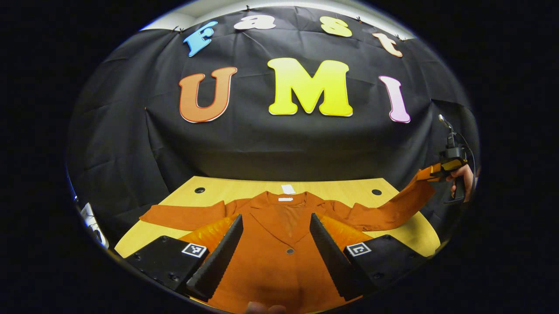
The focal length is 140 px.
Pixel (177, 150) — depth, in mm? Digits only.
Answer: 607
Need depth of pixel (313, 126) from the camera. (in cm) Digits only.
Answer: 52
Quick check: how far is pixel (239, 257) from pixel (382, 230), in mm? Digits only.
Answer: 434
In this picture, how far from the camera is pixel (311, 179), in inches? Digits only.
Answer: 26
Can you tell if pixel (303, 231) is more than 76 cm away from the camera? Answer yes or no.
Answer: No.
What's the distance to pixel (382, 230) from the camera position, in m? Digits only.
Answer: 0.30
